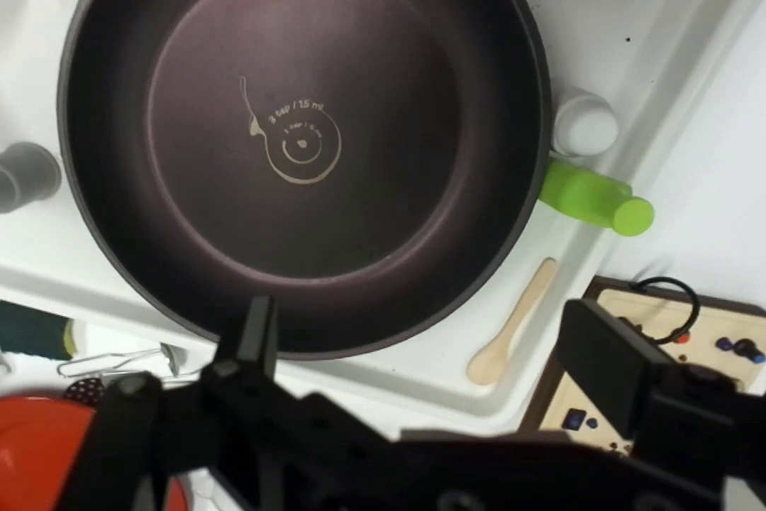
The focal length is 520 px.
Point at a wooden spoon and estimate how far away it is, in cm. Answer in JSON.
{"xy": [511, 329], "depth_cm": 43.8}
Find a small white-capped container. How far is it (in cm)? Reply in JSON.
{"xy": [586, 128], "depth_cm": 30.7}
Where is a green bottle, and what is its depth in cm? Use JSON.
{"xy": [591, 198], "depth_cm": 29.9}
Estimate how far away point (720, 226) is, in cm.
39.3
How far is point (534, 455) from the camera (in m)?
0.09
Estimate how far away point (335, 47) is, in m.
0.36
